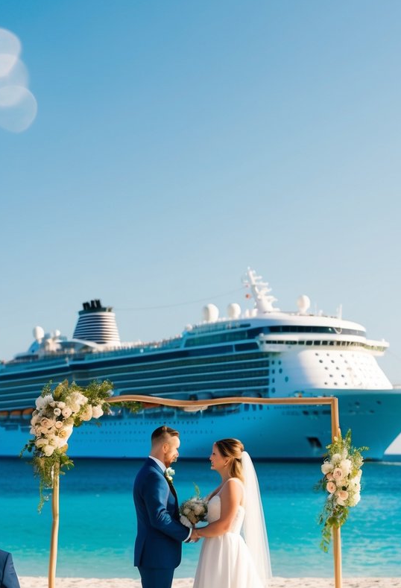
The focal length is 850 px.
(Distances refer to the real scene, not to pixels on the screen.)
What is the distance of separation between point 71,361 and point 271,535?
27.6 metres

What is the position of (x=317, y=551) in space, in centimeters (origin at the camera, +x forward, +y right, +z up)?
(1743, 240, -531)

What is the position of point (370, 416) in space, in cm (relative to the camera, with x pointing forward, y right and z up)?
(3766, 757, -549)

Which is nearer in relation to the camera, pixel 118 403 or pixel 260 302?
pixel 118 403

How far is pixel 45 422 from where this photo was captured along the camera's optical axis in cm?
567

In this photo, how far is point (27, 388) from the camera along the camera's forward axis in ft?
163

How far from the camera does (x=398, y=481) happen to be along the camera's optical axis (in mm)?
43526

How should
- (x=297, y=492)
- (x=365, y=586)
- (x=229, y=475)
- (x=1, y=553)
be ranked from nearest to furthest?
(x=1, y=553) < (x=229, y=475) < (x=365, y=586) < (x=297, y=492)

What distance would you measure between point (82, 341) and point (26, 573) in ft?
125

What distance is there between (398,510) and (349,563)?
13956mm

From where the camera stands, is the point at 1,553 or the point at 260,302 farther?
the point at 260,302

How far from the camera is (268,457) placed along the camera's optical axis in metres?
37.5

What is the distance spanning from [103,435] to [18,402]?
10.3m

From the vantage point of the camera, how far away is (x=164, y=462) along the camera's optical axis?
5096mm

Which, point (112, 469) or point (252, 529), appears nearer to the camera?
point (252, 529)

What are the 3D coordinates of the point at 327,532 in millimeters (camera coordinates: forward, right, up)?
(5882, 882, -1658)

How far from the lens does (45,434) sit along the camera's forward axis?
569cm

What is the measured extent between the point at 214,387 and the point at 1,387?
17.5 meters

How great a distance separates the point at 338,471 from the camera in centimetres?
576

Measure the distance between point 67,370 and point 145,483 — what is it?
141ft

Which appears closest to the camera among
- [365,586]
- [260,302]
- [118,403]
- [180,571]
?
[118,403]

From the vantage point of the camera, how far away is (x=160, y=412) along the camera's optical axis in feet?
135

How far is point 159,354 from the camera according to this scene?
4181 centimetres
